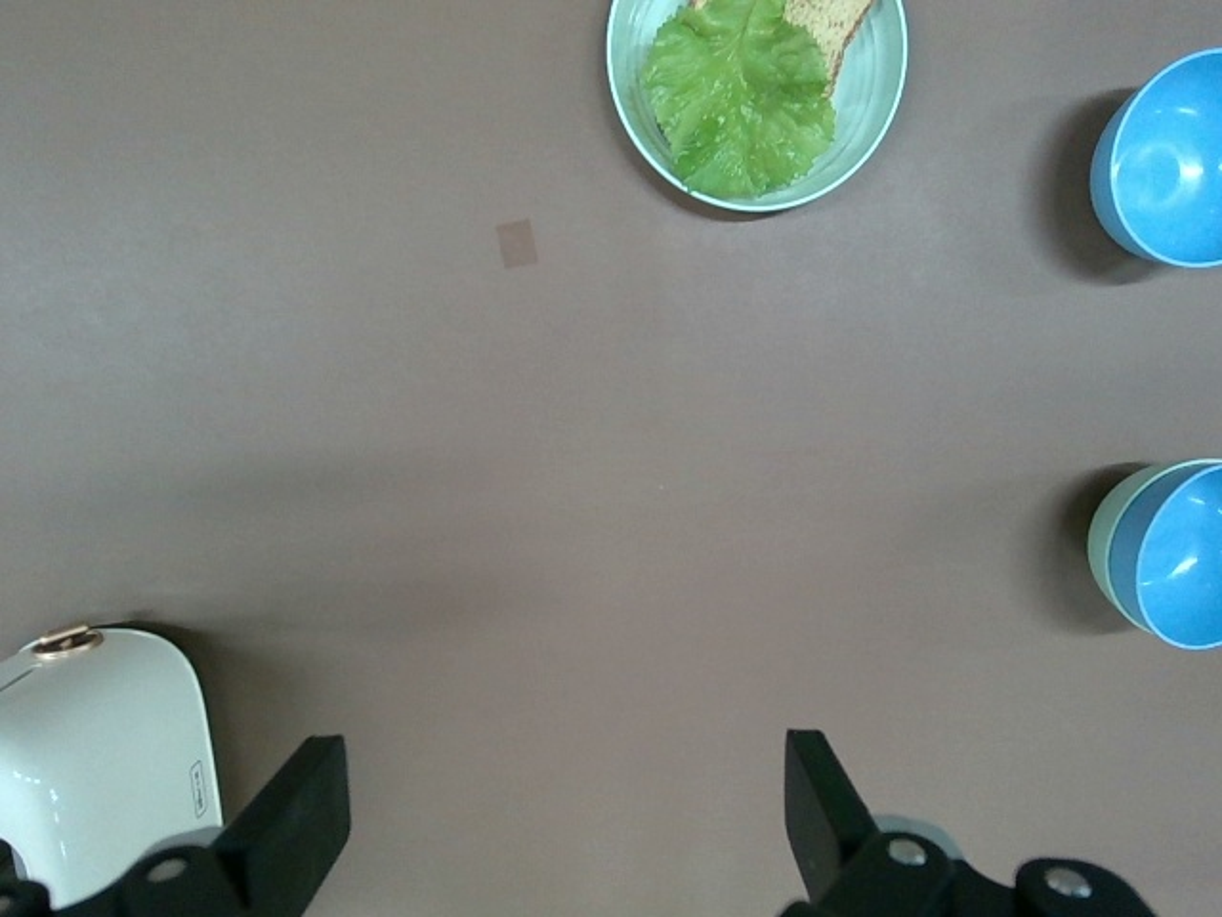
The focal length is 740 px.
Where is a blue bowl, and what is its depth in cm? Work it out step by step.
Pixel: (1165, 562)
Edges: (1164, 476), (1164, 639)
Size in the image = 639 − 476 = 163 px
Real size ≈ 12.0 cm
Distance = focal length × real size ÷ size in the image = 740 × 12.0 ÷ 163 = 54.5 cm
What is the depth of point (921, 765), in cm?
59.6
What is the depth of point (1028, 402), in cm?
55.1
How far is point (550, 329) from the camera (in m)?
0.522
